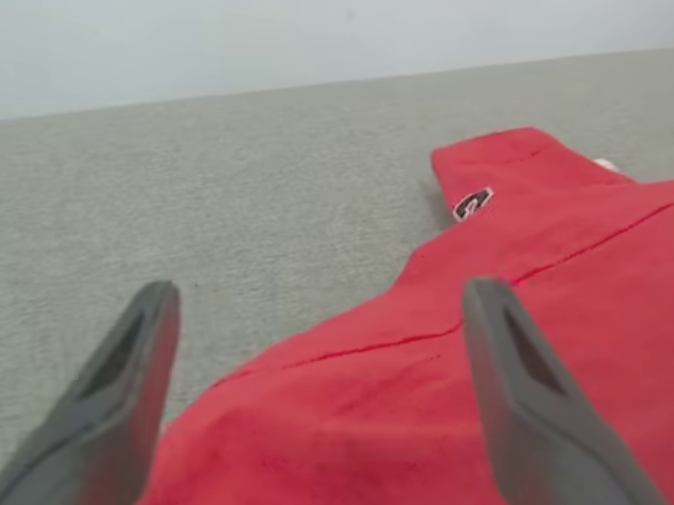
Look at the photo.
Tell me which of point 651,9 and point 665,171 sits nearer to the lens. Point 665,171.
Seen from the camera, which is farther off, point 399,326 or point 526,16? Point 526,16.
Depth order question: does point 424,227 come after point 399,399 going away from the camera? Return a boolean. True
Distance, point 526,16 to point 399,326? ~53.6 cm.
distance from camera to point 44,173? ~33.7 cm.
